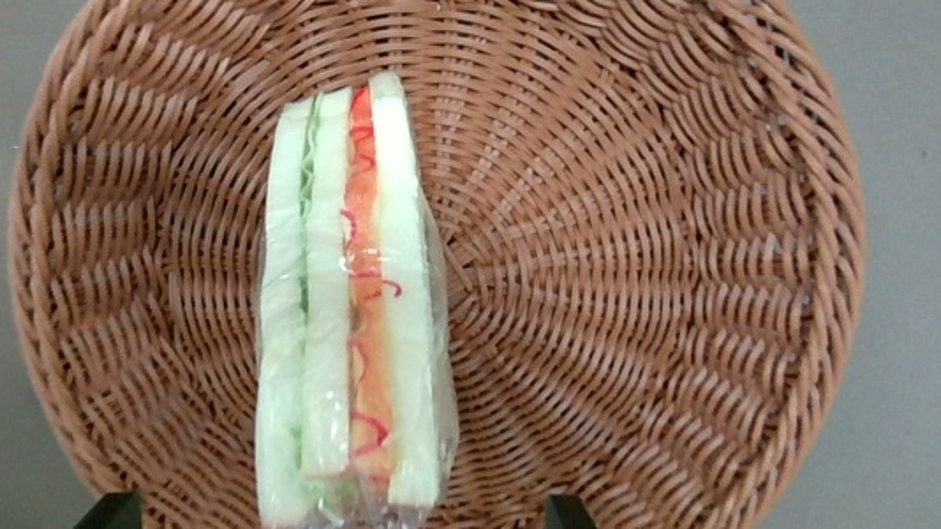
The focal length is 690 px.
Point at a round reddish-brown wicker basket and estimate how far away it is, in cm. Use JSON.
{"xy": [675, 207], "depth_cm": 26.4}
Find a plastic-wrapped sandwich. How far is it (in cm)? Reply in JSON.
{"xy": [353, 312], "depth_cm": 19.3}
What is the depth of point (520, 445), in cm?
28.9
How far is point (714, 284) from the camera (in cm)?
26.4
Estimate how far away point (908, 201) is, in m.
0.273
